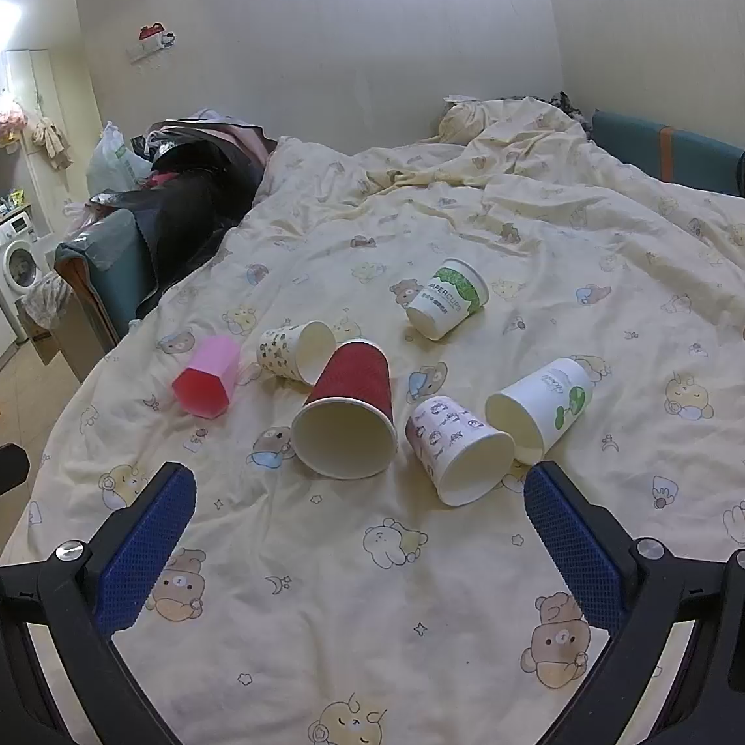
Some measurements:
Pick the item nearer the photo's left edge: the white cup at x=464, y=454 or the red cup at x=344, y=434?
The red cup.
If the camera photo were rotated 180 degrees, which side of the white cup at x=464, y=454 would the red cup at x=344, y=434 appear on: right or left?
Right.
